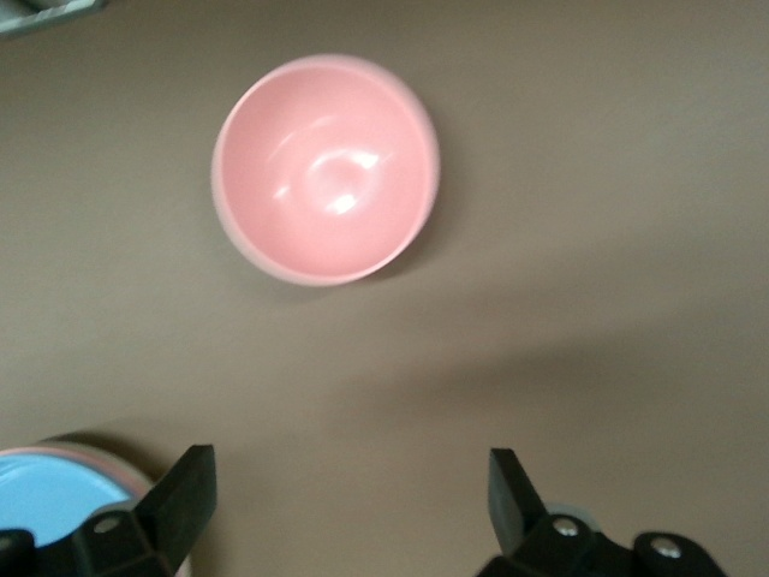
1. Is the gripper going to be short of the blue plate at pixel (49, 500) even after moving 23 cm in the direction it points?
Nope
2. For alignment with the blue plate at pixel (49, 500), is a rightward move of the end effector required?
Nope
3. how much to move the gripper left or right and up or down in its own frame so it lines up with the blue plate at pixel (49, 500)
Left: 24.4 cm / down: 12.1 cm
